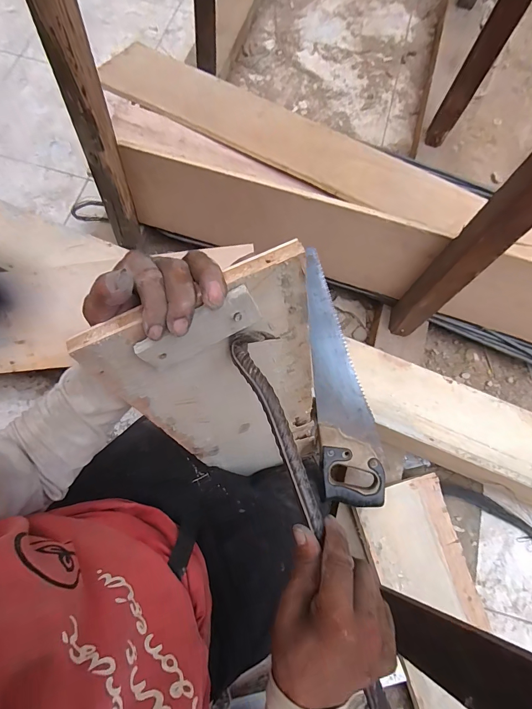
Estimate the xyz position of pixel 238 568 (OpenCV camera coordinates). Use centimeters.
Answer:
(-4.2, 32.2, 47.6)

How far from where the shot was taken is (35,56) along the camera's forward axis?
1152mm

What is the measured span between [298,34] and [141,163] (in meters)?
1.022

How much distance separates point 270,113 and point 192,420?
850 millimetres

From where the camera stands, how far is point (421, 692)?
1.947 ft

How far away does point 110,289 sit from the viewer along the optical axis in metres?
0.242

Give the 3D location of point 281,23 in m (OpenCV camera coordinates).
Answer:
(0.035, -1.114, 1.381)

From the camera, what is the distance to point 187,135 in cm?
85.3

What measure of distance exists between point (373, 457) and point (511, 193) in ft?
1.460

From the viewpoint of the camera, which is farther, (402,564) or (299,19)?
(299,19)

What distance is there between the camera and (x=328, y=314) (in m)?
0.705

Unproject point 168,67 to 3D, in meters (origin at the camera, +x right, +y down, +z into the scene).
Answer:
(-0.243, -0.667, 0.910)

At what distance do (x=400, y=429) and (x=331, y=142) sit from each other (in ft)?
2.269

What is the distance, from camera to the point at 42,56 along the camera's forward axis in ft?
3.790

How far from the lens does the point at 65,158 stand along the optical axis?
3.393ft

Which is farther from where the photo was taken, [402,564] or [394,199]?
[394,199]

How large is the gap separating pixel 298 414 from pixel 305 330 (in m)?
0.215

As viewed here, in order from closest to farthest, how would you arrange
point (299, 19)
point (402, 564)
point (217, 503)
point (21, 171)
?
1. point (217, 503)
2. point (402, 564)
3. point (21, 171)
4. point (299, 19)

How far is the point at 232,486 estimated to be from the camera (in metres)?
0.594

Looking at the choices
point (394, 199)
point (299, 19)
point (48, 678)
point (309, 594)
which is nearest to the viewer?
point (48, 678)

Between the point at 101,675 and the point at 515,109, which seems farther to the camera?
the point at 515,109

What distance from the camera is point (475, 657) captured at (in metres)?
0.305

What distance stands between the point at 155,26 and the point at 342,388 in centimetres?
138.1
